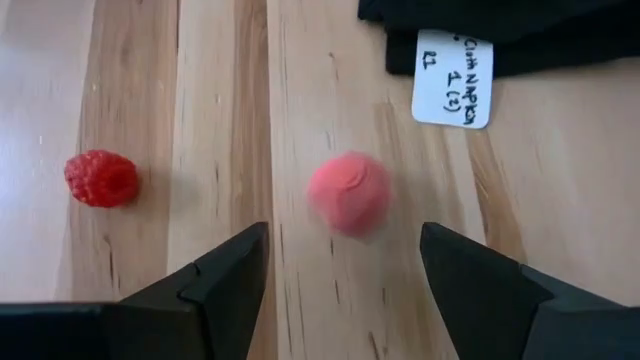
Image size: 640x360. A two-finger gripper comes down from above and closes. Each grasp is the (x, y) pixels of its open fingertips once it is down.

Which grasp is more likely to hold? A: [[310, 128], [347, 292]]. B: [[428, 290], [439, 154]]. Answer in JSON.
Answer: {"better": "A", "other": "misses"}

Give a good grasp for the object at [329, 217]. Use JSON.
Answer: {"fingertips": [[289, 177], [408, 227]]}

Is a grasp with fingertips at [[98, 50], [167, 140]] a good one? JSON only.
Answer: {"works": false, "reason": "misses"}

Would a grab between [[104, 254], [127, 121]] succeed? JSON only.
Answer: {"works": true}

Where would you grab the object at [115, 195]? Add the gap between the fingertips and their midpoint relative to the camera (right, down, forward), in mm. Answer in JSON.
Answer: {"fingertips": [[87, 233], [143, 139]], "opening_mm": 45, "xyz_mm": [-88, 0, 137]}

